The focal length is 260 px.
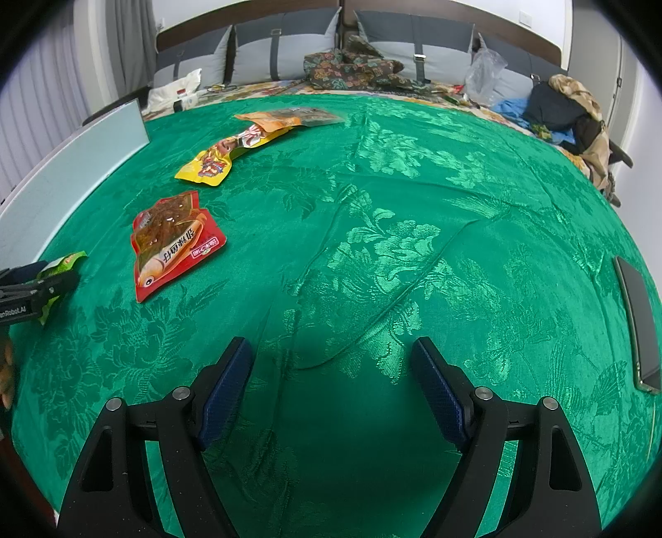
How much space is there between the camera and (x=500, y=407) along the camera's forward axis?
6.1 centimetres

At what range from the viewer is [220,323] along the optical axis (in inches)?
5.28

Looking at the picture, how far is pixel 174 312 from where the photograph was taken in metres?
0.138

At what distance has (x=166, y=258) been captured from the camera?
0.159m

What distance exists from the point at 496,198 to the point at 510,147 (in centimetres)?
21.9

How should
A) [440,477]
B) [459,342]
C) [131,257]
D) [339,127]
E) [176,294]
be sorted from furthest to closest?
[339,127], [131,257], [176,294], [459,342], [440,477]

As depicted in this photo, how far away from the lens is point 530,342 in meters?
0.117

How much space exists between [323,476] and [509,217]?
241mm

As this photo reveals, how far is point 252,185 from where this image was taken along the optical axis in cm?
21.9

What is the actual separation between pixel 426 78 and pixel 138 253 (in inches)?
49.31

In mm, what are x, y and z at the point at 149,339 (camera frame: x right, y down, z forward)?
(-109, 40, 126)

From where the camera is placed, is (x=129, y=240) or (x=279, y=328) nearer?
(x=279, y=328)

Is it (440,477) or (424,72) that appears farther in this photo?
(424,72)

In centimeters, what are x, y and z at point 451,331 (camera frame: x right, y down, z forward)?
(6.8, 3.1, 12.7)

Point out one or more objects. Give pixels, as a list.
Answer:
- dark flat phone (637, 323)

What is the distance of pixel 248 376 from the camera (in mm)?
115

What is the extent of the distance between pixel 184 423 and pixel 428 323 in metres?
0.123

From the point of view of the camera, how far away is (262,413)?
0.344ft
